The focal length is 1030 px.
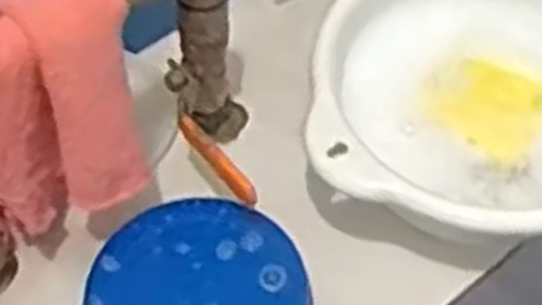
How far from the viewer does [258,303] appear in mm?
568

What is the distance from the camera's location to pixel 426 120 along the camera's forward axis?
1.980ft

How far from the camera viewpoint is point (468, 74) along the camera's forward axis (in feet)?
2.045

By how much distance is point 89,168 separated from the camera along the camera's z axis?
0.534m

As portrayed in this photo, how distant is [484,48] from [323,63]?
0.114 meters

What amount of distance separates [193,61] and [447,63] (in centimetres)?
15.6

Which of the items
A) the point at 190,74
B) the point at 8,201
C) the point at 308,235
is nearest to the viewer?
the point at 8,201

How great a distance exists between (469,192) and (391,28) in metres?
0.114

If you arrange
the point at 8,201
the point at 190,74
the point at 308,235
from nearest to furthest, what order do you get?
the point at 8,201 → the point at 190,74 → the point at 308,235

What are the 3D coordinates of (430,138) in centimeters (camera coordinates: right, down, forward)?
(9.3, -0.8, 59.8)

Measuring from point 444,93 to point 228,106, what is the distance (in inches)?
5.40

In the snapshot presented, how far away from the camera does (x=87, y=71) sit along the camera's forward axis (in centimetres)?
50.8

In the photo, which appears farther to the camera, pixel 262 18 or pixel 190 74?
pixel 262 18

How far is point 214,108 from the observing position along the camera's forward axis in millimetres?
637

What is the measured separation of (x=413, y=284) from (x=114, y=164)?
237 millimetres

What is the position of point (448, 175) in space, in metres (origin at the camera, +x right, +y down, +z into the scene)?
(0.102, 0.013, 0.587)

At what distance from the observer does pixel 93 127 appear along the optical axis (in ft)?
1.719

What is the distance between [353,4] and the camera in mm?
621

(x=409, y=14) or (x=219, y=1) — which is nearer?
(x=219, y=1)

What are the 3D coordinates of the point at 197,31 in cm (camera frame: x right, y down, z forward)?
(-4.1, -6.7, 57.8)

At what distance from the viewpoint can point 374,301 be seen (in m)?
0.635

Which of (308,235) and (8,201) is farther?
(308,235)

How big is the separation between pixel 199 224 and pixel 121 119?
0.084 m
